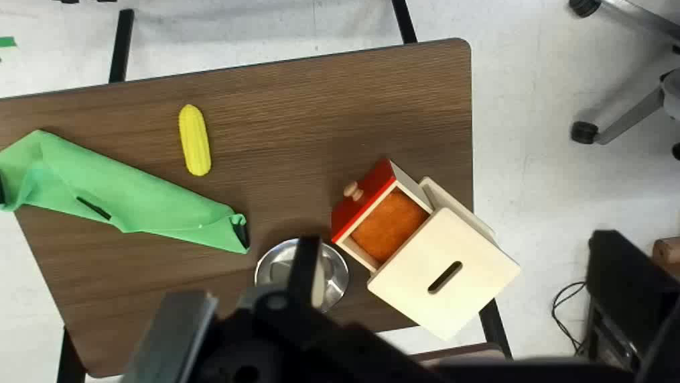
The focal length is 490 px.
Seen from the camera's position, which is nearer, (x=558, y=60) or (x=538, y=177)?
(x=558, y=60)

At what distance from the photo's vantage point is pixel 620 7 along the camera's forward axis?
117.8 centimetres

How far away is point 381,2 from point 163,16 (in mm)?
534

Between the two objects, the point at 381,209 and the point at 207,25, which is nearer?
the point at 381,209

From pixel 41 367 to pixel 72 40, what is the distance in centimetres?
108.1

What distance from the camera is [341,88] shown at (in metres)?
0.63

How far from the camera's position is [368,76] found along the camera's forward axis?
0.63 meters

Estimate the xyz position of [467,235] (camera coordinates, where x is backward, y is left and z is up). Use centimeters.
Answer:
(-59.2, -15.6, -5.4)

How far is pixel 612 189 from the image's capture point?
1.44m

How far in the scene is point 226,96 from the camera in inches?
25.00

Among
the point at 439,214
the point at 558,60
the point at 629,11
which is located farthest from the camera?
the point at 558,60

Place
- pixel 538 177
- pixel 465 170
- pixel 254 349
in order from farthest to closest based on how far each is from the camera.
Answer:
pixel 538 177 → pixel 465 170 → pixel 254 349

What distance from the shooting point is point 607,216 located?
4.870 ft

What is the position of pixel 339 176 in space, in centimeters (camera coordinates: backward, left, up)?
(-68.5, 0.0, 2.0)

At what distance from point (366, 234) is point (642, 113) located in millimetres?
916

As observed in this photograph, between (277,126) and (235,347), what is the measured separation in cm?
56.3

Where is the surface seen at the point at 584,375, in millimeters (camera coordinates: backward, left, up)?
(-88, -45, -34)

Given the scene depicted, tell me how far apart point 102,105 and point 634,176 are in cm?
142.3

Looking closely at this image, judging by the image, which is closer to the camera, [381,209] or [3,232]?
[381,209]

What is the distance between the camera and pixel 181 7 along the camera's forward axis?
1234 millimetres

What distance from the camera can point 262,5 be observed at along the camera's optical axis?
123.4cm

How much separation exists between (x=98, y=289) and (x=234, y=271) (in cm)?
19.7

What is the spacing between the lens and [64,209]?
0.69m
